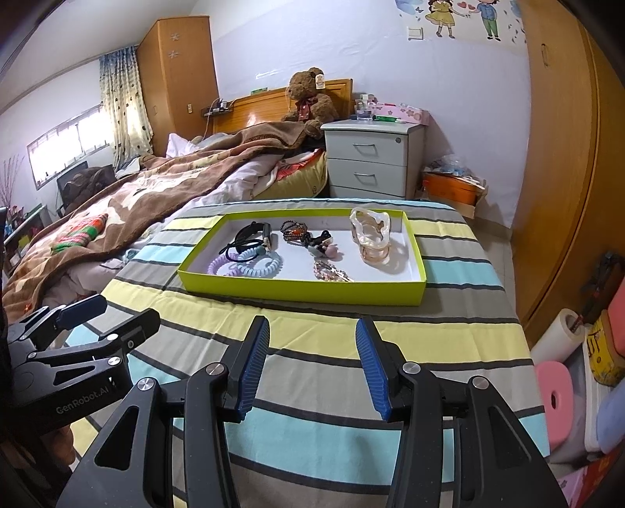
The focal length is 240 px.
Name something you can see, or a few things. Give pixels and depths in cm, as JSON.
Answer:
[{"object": "grey nightstand", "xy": [373, 158], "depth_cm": 94.3}, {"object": "jewelry tray", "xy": [297, 291], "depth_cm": 23.5}]

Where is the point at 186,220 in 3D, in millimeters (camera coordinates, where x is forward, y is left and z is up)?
(459, 264, 90)

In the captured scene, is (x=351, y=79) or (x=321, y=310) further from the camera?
(x=351, y=79)

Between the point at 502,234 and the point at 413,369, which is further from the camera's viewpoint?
the point at 502,234

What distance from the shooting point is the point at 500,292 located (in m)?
0.217

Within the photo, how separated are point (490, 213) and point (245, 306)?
4.792 ft

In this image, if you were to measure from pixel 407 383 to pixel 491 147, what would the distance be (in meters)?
1.427

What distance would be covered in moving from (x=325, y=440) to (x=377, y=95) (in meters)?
1.547

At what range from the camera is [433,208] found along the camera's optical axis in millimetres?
390

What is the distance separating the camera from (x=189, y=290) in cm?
27.3

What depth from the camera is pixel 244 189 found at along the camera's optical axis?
2.585 ft

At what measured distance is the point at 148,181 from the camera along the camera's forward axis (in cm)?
114.6

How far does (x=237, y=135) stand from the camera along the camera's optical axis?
123.3 cm

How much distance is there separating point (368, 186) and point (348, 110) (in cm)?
57.2

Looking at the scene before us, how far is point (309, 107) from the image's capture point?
1.083m

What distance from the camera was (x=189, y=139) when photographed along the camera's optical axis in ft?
5.944

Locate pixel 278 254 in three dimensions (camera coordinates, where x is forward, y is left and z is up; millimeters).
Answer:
(314, 43, 10)

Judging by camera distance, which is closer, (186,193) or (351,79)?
(186,193)
